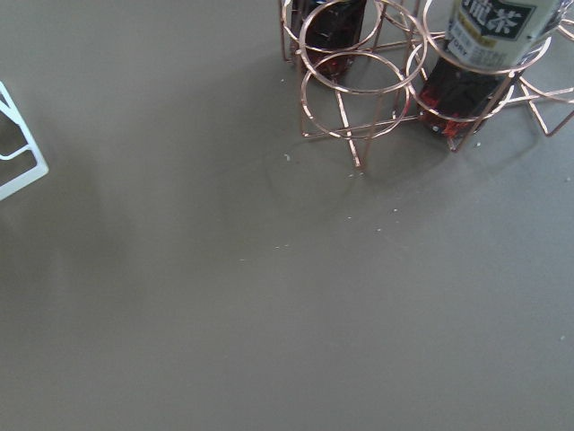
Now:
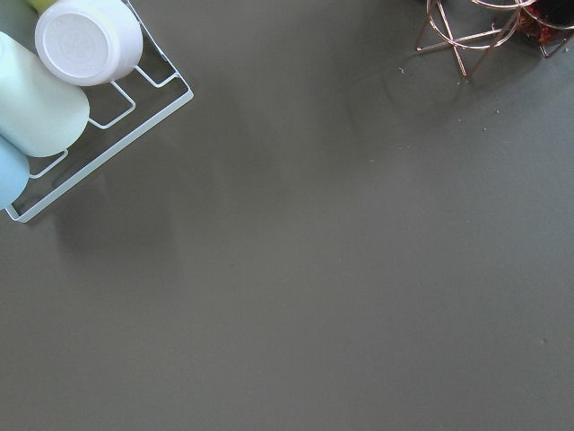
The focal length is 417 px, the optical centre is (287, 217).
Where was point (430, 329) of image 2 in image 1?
out of view
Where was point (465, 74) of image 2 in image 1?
[358, 165]
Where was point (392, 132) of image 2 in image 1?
[269, 227]
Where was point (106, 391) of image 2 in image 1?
out of view
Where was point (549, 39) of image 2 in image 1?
[453, 131]
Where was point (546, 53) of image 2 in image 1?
[453, 147]
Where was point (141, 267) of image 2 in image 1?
out of view
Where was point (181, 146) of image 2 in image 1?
[20, 230]
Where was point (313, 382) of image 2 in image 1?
out of view
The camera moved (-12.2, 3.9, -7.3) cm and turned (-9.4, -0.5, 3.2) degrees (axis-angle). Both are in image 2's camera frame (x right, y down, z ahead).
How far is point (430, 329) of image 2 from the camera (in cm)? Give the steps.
Match in image 1: out of view, so can't triangulate
Estimated depth ≈ 39.7 cm
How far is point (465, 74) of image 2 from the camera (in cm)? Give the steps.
Match in image 1: (358, 165)
Lens distortion: small
Corrected for the turn = (358, 165) rotated by (9.4, 0.5, -3.2) degrees = (359, 89)
Parallax in x = 359 − 465 = -106 px
Pixels from centre = 359 − 287 = 72 px
Depth = (focal length × move right − pixels from centre × move ahead) ÷ parallax = (417 × (-12.2) − 72 × (-7.3)) ÷ (-106) = (-5087.4 − (-525.6)) ÷ (-106) = -4561.8 ÷ (-106) = 43.0 cm
